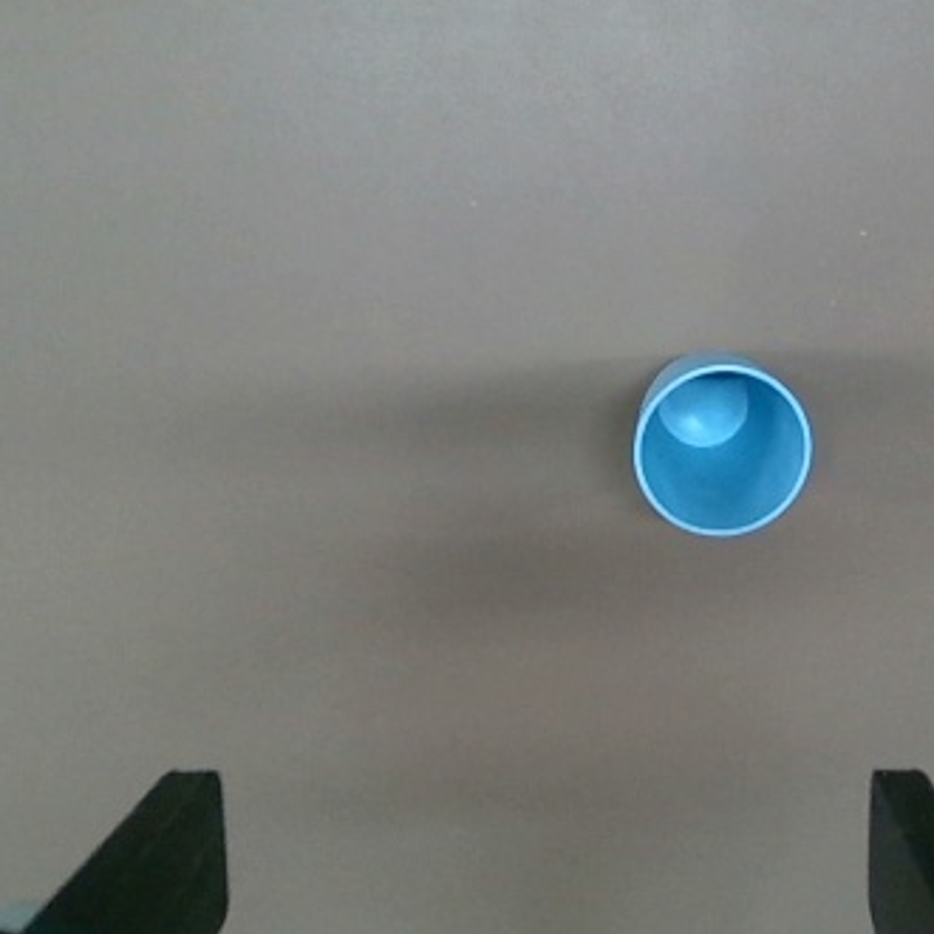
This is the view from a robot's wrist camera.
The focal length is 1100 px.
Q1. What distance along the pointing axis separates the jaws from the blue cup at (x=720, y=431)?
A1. Projected onto the approach axis, the distance from the fingertips to the blue cup at (x=720, y=431) comes to 40.9 centimetres.

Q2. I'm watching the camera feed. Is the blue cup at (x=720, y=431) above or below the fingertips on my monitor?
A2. The blue cup at (x=720, y=431) appears above the fingertips in the shot.

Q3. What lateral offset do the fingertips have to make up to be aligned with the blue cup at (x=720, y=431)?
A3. The left/right displacement of the blue cup at (x=720, y=431) relative to the tool tip is 6.2 centimetres right.

